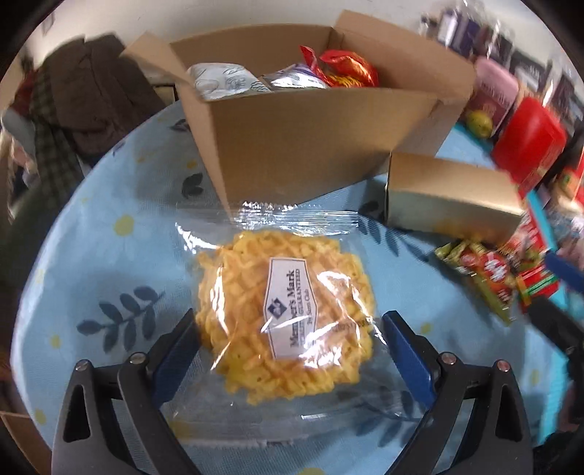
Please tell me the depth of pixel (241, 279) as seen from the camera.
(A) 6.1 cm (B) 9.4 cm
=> (B) 9.4 cm
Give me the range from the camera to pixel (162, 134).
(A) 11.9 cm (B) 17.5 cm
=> (B) 17.5 cm
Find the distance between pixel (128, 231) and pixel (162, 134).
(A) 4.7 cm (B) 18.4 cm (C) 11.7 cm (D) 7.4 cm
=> (C) 11.7 cm
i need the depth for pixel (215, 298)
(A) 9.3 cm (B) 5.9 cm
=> (A) 9.3 cm
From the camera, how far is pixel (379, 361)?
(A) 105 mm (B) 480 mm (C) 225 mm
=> (A) 105 mm
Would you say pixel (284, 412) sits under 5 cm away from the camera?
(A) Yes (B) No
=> (B) No
